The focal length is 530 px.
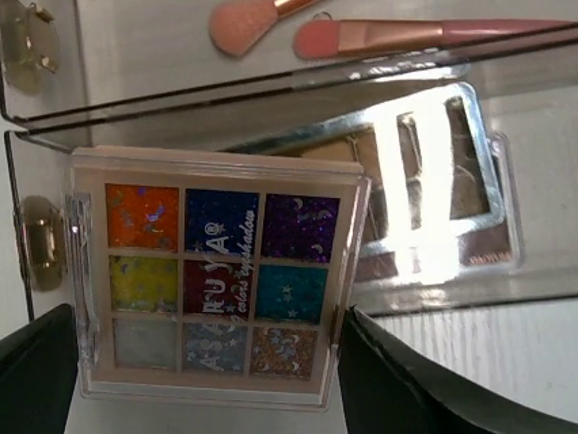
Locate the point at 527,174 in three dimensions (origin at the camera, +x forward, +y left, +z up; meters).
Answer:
(0.228, -0.096, 0.017)

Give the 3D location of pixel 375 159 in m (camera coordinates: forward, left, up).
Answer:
(0.199, -0.031, 0.021)

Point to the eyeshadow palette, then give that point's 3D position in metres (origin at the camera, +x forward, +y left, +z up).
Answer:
(215,277), at (0.137, 0.019, -0.016)

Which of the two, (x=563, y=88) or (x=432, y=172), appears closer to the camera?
(x=432, y=172)

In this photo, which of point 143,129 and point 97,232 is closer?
point 97,232

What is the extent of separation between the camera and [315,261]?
137mm

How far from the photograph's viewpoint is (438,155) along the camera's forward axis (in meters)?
0.20

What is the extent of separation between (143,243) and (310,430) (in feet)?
0.46

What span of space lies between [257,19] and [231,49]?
16 millimetres

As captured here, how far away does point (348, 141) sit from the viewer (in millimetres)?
200

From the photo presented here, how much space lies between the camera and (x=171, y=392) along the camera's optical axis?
0.15 m

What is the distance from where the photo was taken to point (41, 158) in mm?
195

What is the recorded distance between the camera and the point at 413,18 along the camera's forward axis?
231mm

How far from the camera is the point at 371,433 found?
0.11m

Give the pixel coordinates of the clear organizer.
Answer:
[15, 76]

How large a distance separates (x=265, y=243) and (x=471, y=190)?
0.10m

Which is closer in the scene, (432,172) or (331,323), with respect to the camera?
(331,323)

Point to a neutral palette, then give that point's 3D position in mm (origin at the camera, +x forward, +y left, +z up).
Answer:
(436, 185), at (198, -52, 11)

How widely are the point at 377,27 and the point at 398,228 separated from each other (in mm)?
85

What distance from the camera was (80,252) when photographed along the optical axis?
133 mm
